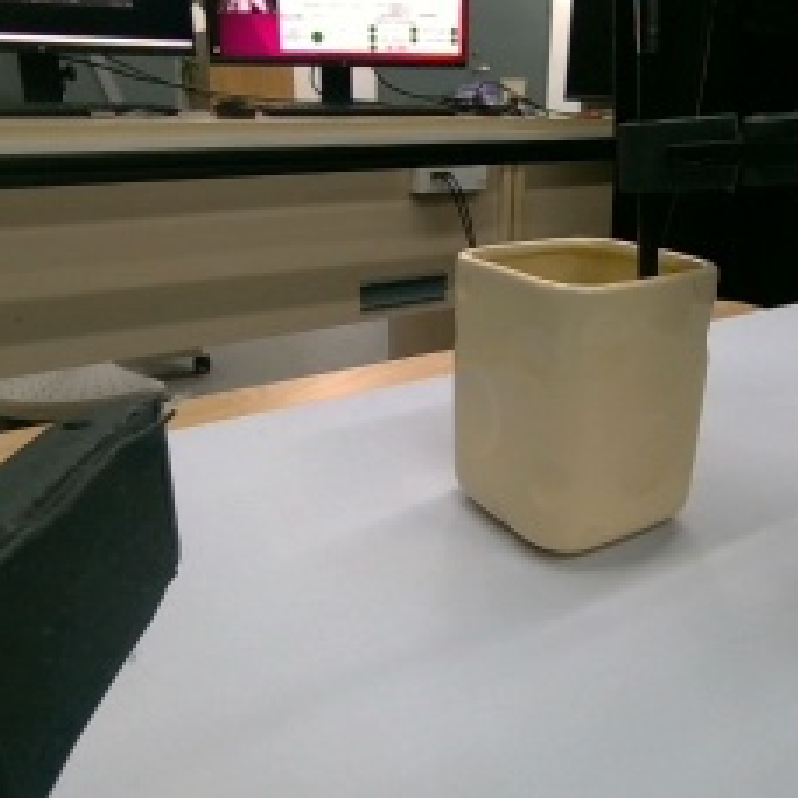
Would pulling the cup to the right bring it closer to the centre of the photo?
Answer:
no
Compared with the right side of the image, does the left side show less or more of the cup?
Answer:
less
